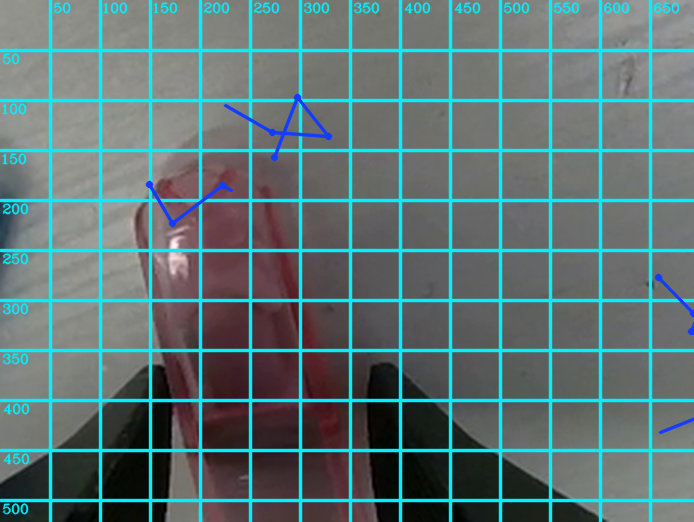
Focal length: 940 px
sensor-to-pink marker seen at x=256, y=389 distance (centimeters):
14.1
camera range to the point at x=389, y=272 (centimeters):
14.2
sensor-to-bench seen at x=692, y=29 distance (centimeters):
12.4
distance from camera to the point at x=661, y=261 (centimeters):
13.8
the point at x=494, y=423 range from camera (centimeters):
15.3
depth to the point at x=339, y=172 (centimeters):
13.6
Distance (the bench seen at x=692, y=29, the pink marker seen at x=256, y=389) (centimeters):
7.8
